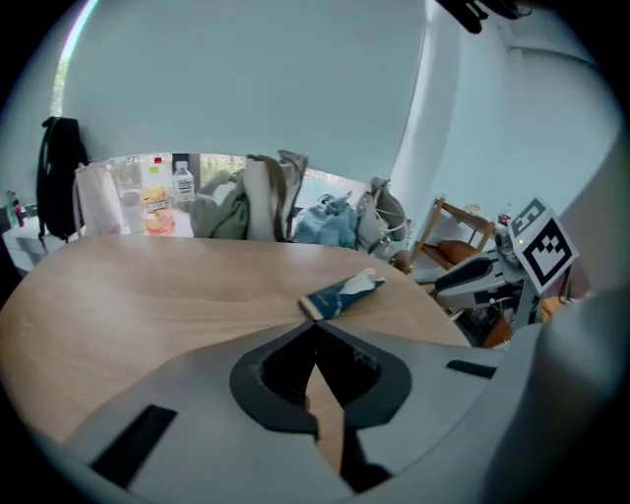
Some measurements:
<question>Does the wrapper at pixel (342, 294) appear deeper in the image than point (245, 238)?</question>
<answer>No</answer>
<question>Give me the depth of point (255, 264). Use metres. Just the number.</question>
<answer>0.261</answer>
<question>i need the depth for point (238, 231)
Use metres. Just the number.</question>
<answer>0.353</answer>
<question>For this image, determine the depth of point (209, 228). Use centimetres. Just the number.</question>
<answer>30.5</answer>
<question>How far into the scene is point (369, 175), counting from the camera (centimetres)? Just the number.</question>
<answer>59.9</answer>
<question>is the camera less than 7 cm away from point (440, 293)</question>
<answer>No</answer>
